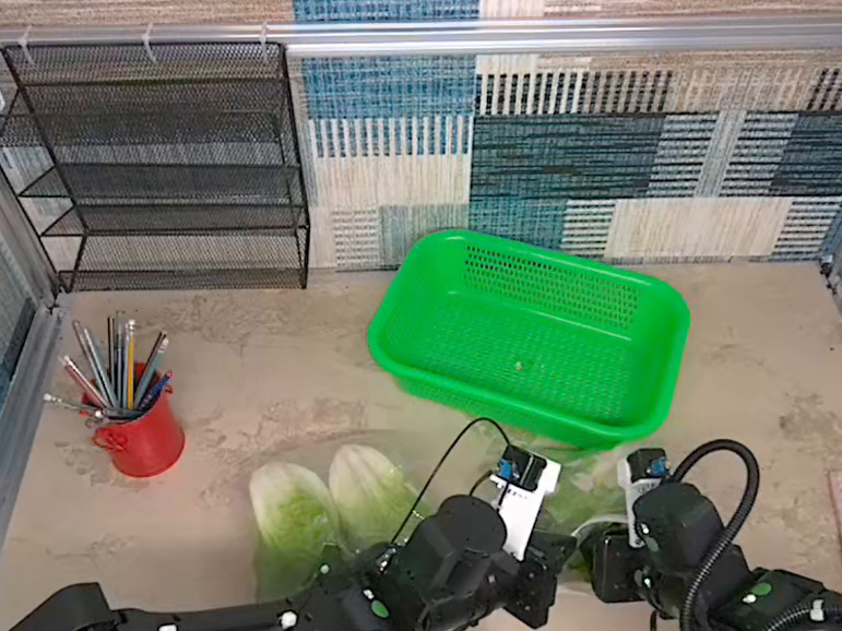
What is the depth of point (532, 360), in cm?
111.7
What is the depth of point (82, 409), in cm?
92.7
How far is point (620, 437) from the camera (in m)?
0.947
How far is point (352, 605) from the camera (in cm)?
62.6
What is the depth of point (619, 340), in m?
1.137
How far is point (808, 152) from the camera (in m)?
1.117
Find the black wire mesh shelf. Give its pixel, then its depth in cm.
(135, 166), 111.4 cm
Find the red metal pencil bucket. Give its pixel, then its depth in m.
(144, 447), 1.039 m
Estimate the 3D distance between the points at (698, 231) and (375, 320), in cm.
52.1
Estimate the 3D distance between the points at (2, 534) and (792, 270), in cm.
114.2
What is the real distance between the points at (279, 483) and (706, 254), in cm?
74.7
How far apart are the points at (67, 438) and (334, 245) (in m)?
0.452
